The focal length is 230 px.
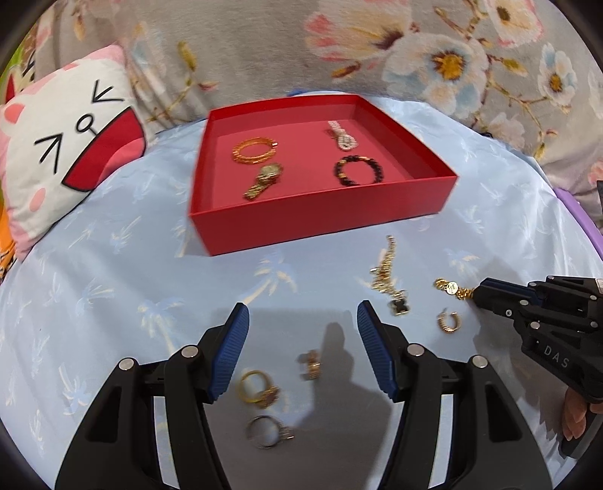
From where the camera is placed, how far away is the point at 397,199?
0.185 metres

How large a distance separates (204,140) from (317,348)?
0.238 meters

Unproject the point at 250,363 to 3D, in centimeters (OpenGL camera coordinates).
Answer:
(-3.1, -7.1, -12.3)

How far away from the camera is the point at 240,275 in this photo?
17.0 centimetres

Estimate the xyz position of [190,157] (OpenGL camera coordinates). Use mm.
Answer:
(-159, 125, -288)

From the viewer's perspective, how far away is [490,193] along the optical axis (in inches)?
9.72

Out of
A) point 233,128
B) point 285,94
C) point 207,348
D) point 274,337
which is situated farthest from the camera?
point 285,94

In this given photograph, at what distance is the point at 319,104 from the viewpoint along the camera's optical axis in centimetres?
32.4

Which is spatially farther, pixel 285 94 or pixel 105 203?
pixel 285 94

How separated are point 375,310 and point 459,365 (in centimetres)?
8.5

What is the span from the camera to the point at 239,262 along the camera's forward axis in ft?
0.586

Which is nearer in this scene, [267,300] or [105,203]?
[267,300]

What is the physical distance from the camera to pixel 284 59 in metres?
0.309

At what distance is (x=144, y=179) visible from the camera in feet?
0.868

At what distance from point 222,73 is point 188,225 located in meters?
0.319

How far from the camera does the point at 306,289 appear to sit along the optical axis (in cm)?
16.2

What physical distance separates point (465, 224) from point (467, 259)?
0.177 feet

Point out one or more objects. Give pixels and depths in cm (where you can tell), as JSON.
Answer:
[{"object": "silver ring", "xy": [268, 432]}, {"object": "hoop earring", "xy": [449, 321]}, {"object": "gold earring", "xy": [311, 364], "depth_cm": 12.4}, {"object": "gold chain bracelet", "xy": [452, 289]}, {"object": "floral blanket", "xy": [415, 49]}, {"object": "red tray", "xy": [320, 222], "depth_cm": 18.5}]
